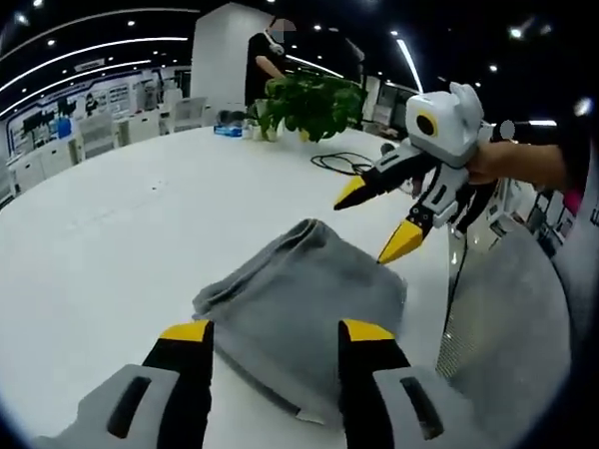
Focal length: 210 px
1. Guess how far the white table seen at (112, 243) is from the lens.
23.6 cm.
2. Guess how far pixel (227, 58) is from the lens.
229.0 cm.
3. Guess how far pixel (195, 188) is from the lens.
41.5 cm.
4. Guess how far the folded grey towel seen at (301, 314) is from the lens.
18.4 cm.
